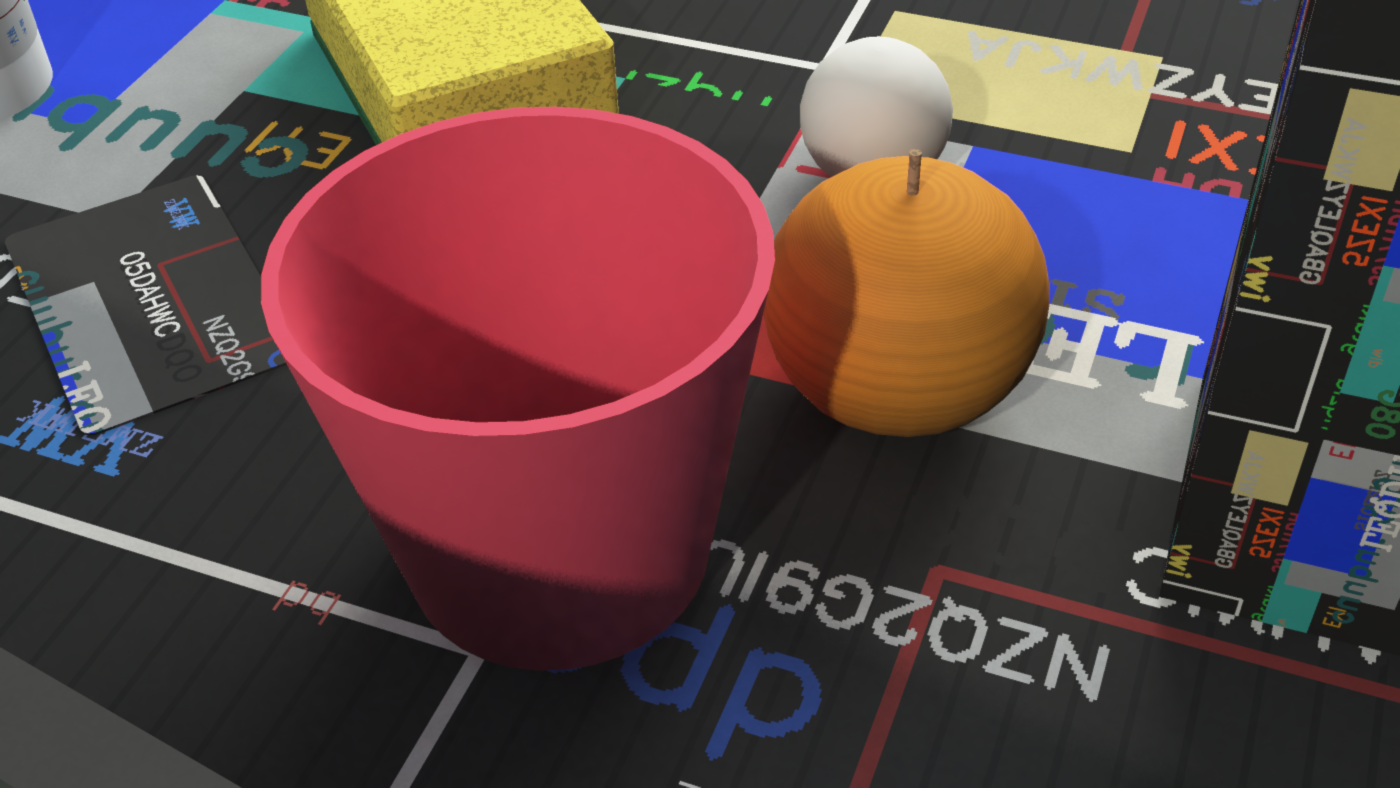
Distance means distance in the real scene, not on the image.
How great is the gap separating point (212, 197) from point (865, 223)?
197 millimetres

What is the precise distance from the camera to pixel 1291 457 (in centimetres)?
29.8

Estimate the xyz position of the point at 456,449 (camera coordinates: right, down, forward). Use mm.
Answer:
(-39, 9, 265)

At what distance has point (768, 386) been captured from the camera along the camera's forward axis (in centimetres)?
38.4

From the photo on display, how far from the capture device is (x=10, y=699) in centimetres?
18.0

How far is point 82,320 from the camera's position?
407 mm

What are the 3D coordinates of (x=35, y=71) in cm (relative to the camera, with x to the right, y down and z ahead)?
(-19.4, -9.4, 47.6)

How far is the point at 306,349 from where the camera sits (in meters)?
0.296

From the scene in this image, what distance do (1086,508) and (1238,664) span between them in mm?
48

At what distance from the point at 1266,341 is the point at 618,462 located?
11.4 centimetres

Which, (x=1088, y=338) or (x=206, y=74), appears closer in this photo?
(x=1088, y=338)

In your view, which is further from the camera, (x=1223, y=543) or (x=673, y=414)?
(x=1223, y=543)

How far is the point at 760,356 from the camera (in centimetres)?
39.2

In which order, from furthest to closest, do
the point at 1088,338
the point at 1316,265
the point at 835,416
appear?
1. the point at 1088,338
2. the point at 835,416
3. the point at 1316,265

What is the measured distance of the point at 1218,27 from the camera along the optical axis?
0.489 meters

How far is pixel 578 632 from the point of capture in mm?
316

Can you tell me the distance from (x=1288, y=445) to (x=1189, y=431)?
73 millimetres
